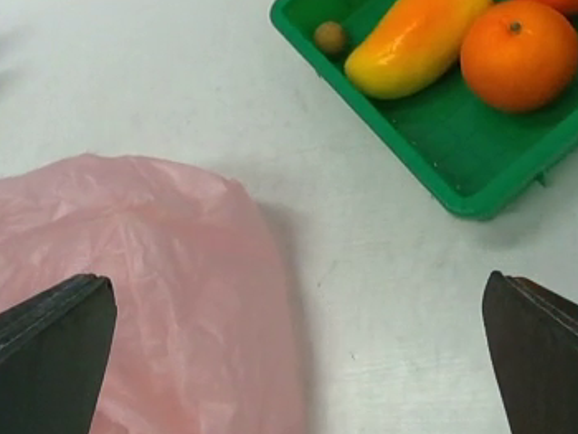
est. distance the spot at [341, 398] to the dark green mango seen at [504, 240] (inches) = no dark green mango visible
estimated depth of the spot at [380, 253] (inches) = 18.3
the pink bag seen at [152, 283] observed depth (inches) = 15.7
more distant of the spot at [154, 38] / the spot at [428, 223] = spot at [154, 38]
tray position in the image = [501, 200]
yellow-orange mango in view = yes
